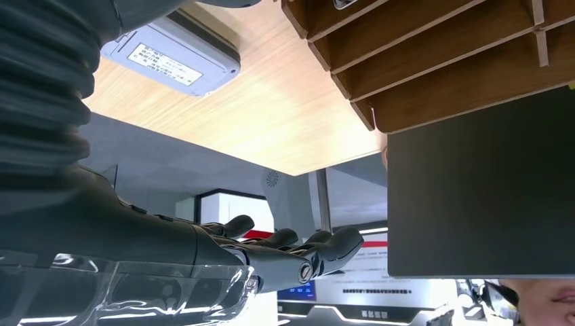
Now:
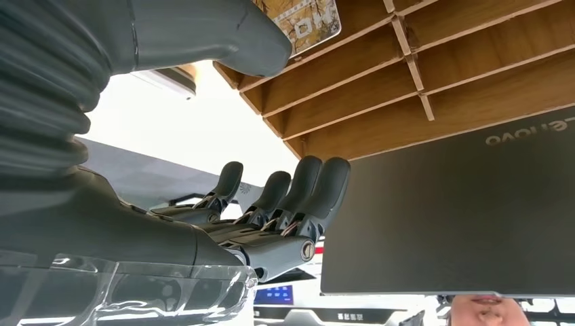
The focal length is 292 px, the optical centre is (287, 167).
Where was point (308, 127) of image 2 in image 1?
[384, 83]
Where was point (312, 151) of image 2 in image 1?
[380, 116]
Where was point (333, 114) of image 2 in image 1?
[415, 66]
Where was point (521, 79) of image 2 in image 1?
out of view
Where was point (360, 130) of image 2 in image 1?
[442, 87]
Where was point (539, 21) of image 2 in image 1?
out of view
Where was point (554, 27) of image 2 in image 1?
out of view
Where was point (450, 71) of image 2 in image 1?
out of view
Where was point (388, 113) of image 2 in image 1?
[478, 65]
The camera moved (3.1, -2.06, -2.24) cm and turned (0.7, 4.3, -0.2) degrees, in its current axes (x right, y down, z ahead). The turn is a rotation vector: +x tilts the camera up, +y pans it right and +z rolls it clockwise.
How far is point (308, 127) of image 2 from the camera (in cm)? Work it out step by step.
Same point in image 1: (384, 83)
Lens distortion: small
Without the rotation = (384, 83) rotated by (-0.7, -4.3, 0.2) degrees = (360, 89)
Parallax in x = 360 − 308 = 52 px
Pixels from centre = 360 − 287 = 73 px
Depth = (focal length × move right − pixels from centre × move ahead) / parallax = (292 × 3.1 − 73 × (-2.24)) / 52 = (905.2 − (-163.52)) / 52 = 1068.72 / 52 = 20.6 cm
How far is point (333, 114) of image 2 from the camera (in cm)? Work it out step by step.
Same point in image 1: (415, 66)
Lens distortion: small
Without the rotation = (415, 66) rotated by (-0.7, -4.3, 0.2) degrees = (390, 73)
Parallax in x = 390 − 333 = 57 px
Pixels from centre = 390 − 287 = 103 px
Depth = (focal length × move right − pixels from centre × move ahead) / parallax = (292 × 3.1 − 103 × (-2.24)) / 57 = (905.2 − (-230.72)) / 57 = 1135.92 / 57 = 19.9 cm
